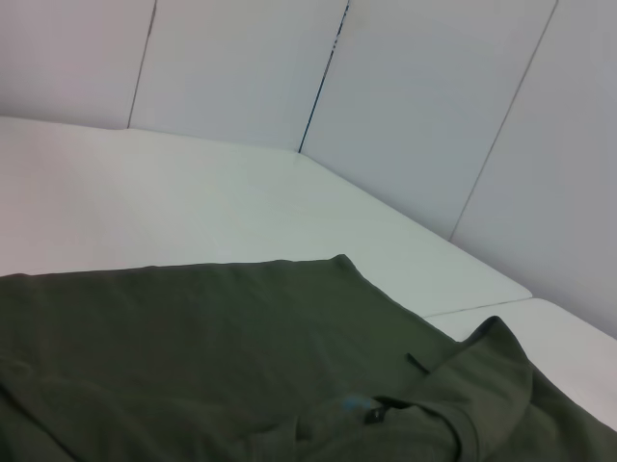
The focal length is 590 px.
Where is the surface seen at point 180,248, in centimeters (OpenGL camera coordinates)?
(-13.1, -1.5, -63.3)

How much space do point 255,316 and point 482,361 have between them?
0.237m

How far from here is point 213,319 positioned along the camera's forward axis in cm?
51.2

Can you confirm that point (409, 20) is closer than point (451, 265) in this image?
No

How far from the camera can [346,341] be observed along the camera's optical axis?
1.822 feet

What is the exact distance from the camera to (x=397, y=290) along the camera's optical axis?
73.1 cm

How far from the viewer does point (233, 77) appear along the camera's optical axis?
1069mm

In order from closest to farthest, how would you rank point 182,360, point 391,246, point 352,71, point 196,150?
point 182,360, point 391,246, point 196,150, point 352,71

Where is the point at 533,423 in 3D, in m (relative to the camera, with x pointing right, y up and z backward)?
(0.204, -0.166, -0.522)

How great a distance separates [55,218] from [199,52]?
0.499 m

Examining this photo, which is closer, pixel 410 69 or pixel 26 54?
pixel 26 54

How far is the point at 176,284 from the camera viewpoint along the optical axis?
54.4cm

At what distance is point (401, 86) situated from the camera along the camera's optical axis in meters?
1.093

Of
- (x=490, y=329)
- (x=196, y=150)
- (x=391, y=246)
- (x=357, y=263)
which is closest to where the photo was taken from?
(x=490, y=329)

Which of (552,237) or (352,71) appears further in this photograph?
(352,71)

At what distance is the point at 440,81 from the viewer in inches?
41.01

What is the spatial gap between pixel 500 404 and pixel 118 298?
0.348 metres

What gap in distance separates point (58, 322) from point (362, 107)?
835mm

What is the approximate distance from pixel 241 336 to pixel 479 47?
721 mm

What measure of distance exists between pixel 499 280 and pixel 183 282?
21.48 inches

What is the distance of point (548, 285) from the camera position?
92.7cm

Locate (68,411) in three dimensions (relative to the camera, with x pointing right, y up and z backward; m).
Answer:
(-0.127, -0.097, -0.323)

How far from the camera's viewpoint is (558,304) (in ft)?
3.000
